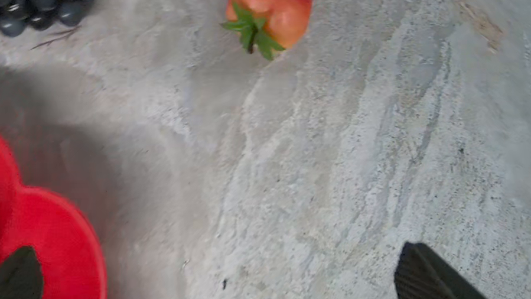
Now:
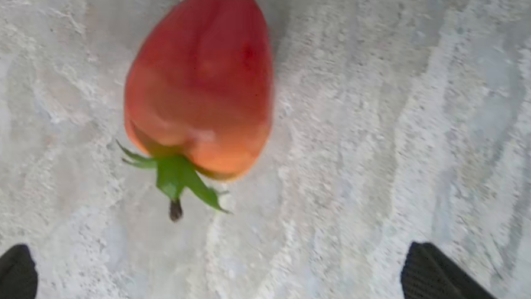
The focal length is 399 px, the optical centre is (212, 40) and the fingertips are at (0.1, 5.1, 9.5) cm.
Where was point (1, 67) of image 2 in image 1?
out of view
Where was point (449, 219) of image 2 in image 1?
[390, 123]
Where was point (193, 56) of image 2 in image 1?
out of view
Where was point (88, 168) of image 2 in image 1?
[179, 42]
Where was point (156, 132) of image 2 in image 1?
[253, 4]
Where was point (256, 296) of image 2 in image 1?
[268, 142]
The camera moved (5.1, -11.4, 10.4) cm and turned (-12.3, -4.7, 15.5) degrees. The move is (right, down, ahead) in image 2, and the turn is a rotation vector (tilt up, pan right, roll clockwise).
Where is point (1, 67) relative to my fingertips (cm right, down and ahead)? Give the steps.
Match in image 1: out of view, so can't triangulate
Depth by eye ≈ 19.6 cm
Right of the camera = (x - centre x) × depth / focal length = (1 - 212) × 19.6 / 399 = -10.4 cm
Down from the camera = (y - centre y) × depth / focal length = (67 - 40) × 19.6 / 399 = 1.3 cm
Offset = (right, down, depth) - fingertips = (-10.4, 1.3, 19.6) - (0.1, 5.1, 9.5) = (-10.5, -3.8, 10.1) cm
Between the fingers? no
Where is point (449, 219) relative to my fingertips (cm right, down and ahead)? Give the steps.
Match in image 1: (390, 123)
Lens distortion: small
Without the rotation = (390, 123) rotated by (12.3, 4.7, -15.5) degrees = (434, -18)
Shift in y = -18 - 219 = -237 px
Pixels from centre = -18 - 40 = -58 px
Depth = (focal length × move down - pixels from centre × move ahead) / shift = (399 × (-11.4) - (-58) × 10.4) / (-237) = (-4548.6 - (-603.2)) / (-237) = -3945.4 / (-237) = 16.6 cm
Right of the camera ≈ 9.8 cm
Down from the camera ≈ 7.0 cm
Offset = (right, down, depth) - fingertips = (9.8, 7.0, 16.6) - (0.1, 5.1, 9.5) = (9.7, 1.9, 7.1) cm
Between the fingers? no
